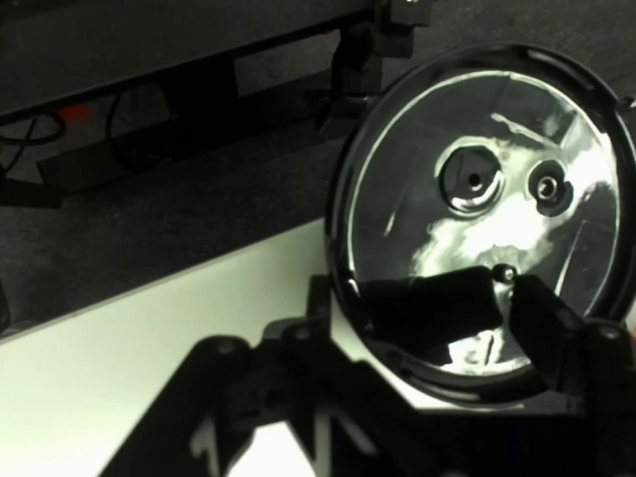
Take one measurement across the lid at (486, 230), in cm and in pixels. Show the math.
Physical size ≈ 11.4 cm
Opposite edges: (451, 53), (519, 396)
Apparent size = √((519 - 451)² + (396 - 53)²) = 350 px
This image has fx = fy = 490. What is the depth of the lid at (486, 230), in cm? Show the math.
Depth = focal length × physical size / apparent size = 490 × 11.4 / 350 = 16.0 cm
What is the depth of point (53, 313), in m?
0.872
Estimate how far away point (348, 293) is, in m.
0.149
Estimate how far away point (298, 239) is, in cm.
17.8
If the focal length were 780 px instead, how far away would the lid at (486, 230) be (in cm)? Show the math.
Depth = focal length × physical size / apparent size = 780 × 11.4 / 350 = 25.4 cm
